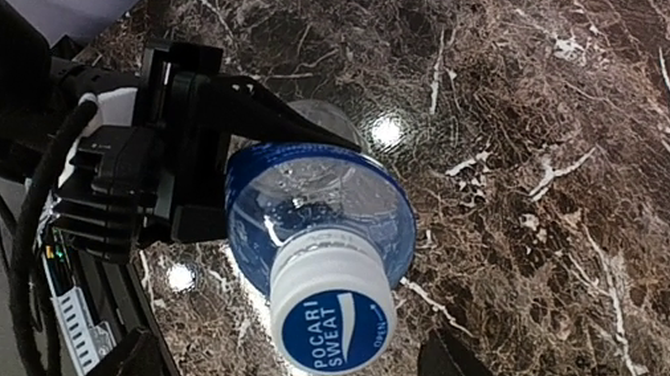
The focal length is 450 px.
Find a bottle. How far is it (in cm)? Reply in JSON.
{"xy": [335, 242], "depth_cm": 10.9}
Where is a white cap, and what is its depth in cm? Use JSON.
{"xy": [333, 311], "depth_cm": 9.5}
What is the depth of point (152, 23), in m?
0.544
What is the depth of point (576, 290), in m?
0.281
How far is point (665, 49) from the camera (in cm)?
31.0
